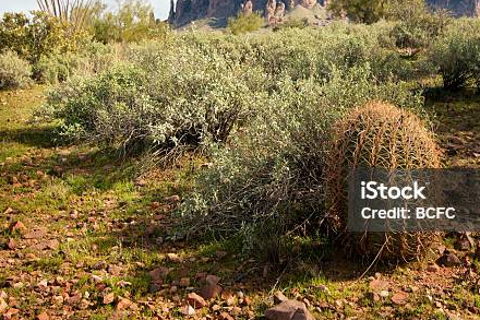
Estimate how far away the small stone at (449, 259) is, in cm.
413.3
